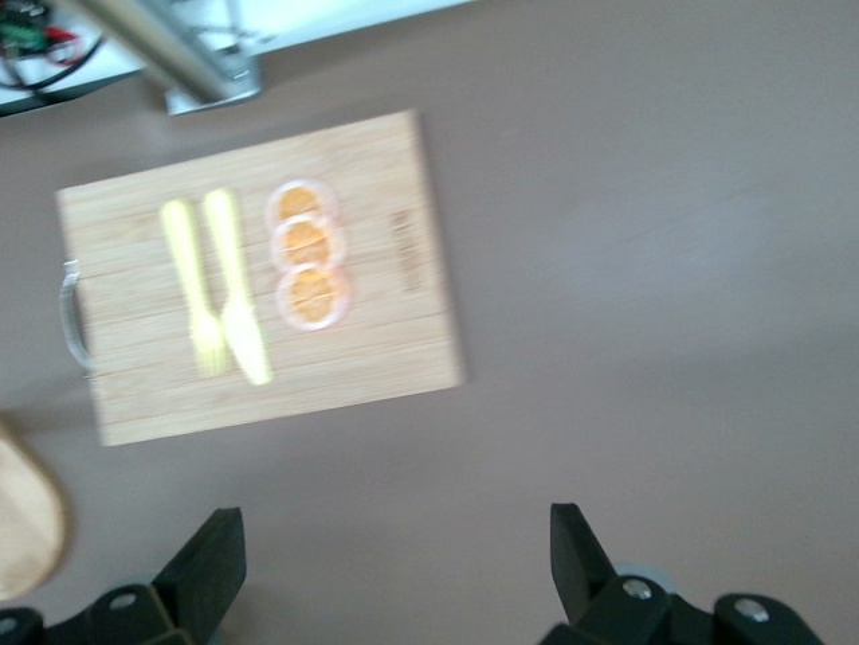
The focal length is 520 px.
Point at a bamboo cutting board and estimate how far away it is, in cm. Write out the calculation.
Location: (392, 346)
Endpoints: (83, 312), (439, 247)
Span in pixels = √((439 - 83)² + (312 - 247)²) = 362 px
Physical span ≈ 32.4 cm
Depth = focal length × physical span / span in pixels = 520 × 32.4 / 362 = 46.5 cm
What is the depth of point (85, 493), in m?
0.480
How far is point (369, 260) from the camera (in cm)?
44.2
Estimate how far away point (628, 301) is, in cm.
44.2
